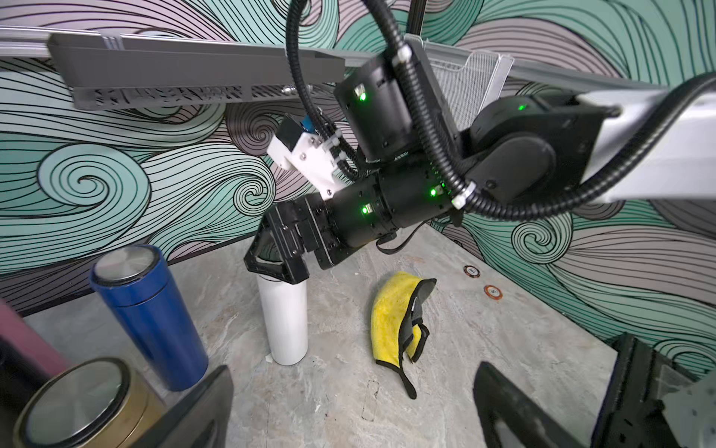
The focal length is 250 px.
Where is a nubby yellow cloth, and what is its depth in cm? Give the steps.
Location: (399, 332)
Edge pixels: (371, 328), (426, 338)
Size in the image = sqrt((426 - 371)^2 + (338 - 328)^2) = 56 px
Real size ≈ 10.4 cm
Distance = focal length * real size / size in the image = 250 * 10.4 / 56 = 46.4 cm
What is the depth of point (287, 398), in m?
0.393
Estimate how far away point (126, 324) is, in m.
0.287
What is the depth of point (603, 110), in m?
0.151
